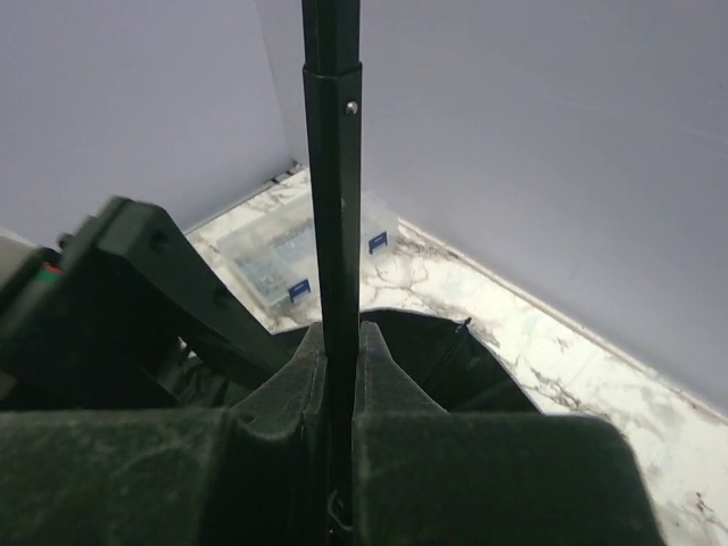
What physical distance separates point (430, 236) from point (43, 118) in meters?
0.493

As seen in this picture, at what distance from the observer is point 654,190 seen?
14.27 inches

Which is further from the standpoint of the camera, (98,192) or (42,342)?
(98,192)

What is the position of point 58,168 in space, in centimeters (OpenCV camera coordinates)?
(-38.5, -13.3, 55.1)

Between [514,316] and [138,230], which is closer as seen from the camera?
[138,230]

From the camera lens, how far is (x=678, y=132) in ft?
1.072

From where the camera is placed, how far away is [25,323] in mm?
122

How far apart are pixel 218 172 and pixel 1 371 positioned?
640 mm

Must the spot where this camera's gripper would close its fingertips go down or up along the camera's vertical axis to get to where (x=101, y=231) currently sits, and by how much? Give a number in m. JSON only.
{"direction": "up", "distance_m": 0.034}

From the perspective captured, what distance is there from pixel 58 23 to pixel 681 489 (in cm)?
76.6

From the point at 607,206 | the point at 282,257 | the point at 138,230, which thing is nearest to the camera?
the point at 138,230

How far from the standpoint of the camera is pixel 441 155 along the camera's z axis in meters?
0.520

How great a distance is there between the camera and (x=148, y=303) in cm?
15.7

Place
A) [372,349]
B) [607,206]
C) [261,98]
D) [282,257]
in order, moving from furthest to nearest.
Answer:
[261,98] → [282,257] → [607,206] → [372,349]

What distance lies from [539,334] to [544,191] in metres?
0.157

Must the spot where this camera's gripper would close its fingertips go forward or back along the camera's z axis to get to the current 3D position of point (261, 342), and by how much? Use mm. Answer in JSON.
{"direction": "forward", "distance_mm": 25}

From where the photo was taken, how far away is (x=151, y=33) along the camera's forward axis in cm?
55.1

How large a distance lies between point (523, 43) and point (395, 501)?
16.75 inches

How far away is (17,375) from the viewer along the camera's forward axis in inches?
4.78

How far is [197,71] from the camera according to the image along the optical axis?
2.005 feet

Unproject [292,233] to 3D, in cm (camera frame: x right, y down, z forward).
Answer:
(-10.1, -5.7, 61.3)

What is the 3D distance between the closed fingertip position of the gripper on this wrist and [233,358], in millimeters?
54

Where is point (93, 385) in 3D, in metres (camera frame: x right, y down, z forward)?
(-0.090, 0.036, 0.146)

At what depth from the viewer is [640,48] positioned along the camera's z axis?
1.033 ft

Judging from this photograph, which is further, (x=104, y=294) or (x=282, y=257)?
(x=282, y=257)

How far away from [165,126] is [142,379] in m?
0.549

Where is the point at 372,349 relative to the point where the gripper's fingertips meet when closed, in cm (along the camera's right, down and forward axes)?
(0.8, 0.0, -3.1)
